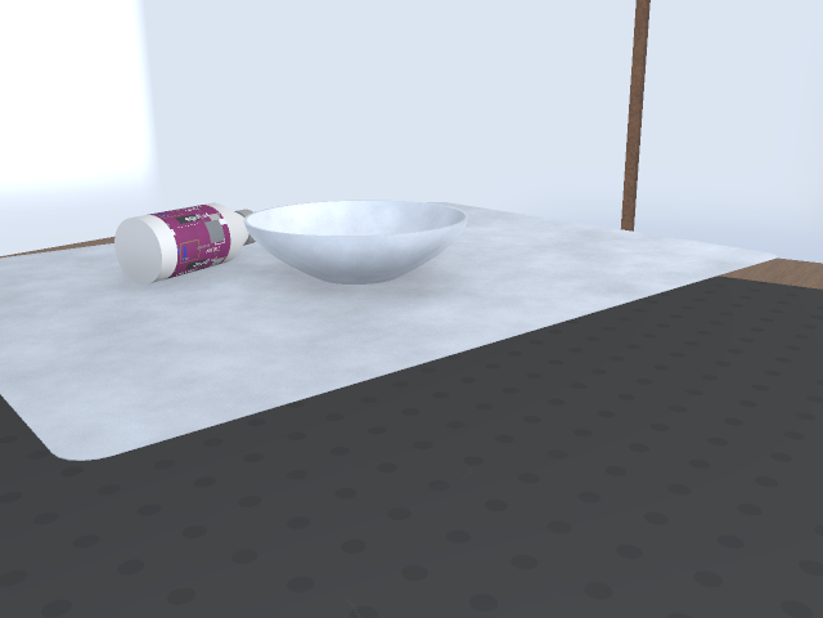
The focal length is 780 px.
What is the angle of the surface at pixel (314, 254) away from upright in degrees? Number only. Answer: 41
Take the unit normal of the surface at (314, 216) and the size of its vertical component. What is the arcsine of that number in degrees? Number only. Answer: 36
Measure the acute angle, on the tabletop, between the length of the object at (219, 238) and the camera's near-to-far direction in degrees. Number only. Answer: 30
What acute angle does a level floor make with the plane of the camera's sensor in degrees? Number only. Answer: 74
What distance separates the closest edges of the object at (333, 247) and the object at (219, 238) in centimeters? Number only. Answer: 2.1
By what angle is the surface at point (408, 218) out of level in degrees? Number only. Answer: 52
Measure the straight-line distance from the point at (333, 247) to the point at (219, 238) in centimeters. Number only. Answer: 13.6
